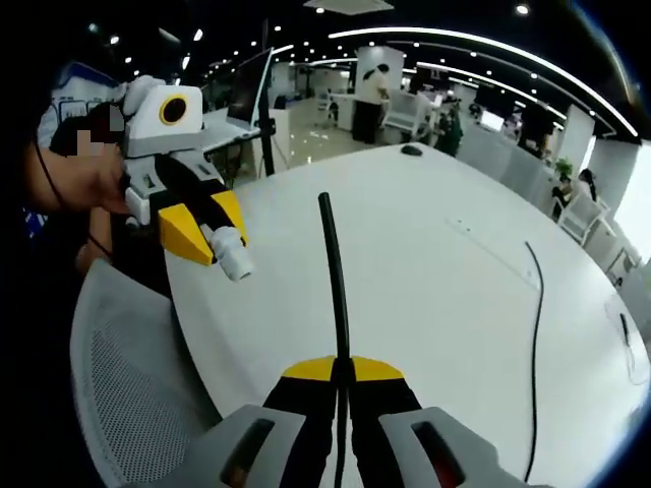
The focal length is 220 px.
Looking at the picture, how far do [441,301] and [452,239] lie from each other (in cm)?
18.0

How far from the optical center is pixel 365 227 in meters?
0.44

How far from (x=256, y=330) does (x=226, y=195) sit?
0.651 feet

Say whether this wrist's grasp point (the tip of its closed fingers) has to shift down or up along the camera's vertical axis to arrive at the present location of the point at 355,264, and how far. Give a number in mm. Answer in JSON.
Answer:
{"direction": "up", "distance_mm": 40}

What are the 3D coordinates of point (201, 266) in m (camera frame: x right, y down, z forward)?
(-0.245, 0.027, 0.342)

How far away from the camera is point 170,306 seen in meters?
0.28

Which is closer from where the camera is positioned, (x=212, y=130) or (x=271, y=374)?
(x=271, y=374)

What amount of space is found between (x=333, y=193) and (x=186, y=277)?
0.39m

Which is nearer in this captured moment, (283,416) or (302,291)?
(283,416)

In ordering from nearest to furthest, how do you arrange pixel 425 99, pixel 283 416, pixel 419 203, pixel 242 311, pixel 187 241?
pixel 283 416 → pixel 187 241 → pixel 242 311 → pixel 419 203 → pixel 425 99

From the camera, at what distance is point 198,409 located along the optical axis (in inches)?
7.04

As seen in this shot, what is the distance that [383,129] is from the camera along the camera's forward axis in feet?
9.81

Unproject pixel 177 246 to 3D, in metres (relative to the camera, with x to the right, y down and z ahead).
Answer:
(-0.099, -0.004, 0.109)

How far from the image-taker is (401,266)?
0.37m

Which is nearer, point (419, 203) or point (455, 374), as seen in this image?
point (455, 374)

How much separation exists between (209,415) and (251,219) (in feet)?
1.27

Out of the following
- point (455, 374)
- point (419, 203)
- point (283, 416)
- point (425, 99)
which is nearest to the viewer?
point (283, 416)

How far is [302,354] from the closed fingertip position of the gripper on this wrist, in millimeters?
151

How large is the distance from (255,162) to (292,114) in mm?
3425

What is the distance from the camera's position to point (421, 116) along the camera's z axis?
88.01 inches

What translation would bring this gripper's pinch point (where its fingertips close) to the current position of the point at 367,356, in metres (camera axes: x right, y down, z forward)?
(0.038, 0.073, 0.128)

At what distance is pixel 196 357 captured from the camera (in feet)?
0.74

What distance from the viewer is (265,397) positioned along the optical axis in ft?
0.68

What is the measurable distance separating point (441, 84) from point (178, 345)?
149.96 inches

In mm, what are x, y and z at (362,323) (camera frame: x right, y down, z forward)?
(38, 100, 288)

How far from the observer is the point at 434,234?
44.0cm

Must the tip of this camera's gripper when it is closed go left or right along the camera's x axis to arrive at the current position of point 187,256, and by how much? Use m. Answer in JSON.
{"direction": "left", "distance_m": 0.096}
